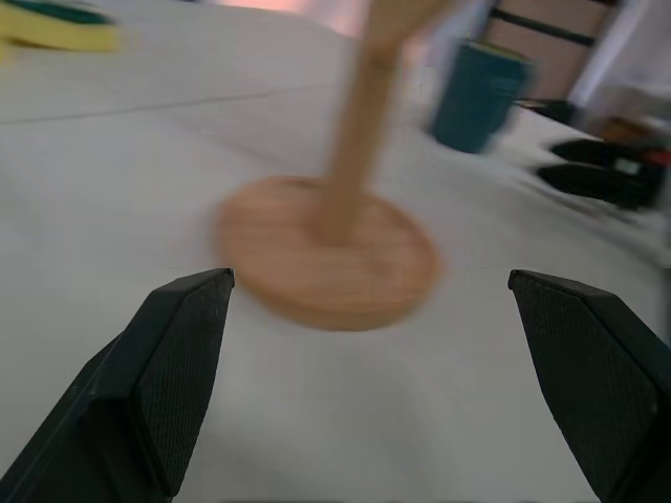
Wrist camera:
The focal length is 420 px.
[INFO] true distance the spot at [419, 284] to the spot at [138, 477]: 17.0 cm
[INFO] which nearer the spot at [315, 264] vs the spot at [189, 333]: the spot at [189, 333]
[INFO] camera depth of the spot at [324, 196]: 20.5 cm
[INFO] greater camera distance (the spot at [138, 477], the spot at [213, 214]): the spot at [213, 214]
